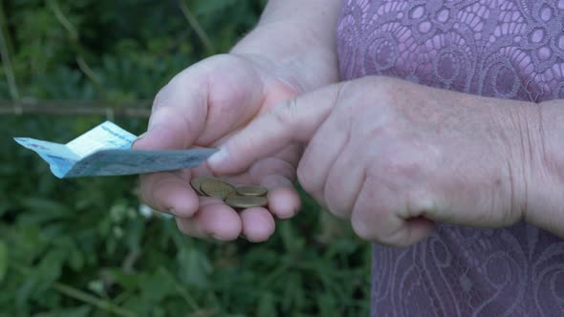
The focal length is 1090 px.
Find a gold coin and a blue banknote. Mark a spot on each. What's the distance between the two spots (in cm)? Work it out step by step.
Gold coin: pixel (246, 201), depth ≈ 62.8 cm
Blue banknote: pixel (110, 154), depth ≈ 53.7 cm
Offset in the image plane ≈ 6.9 cm
Depth offset = 62.8 - 53.7 = 9.1 cm
Straight-line distance = √(offset in the image plane² + depth offset²) = √(6.9² + 9.1²) = 11.4 cm
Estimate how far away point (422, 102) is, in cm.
55.7
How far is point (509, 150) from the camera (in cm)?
54.8
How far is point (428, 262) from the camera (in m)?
0.65
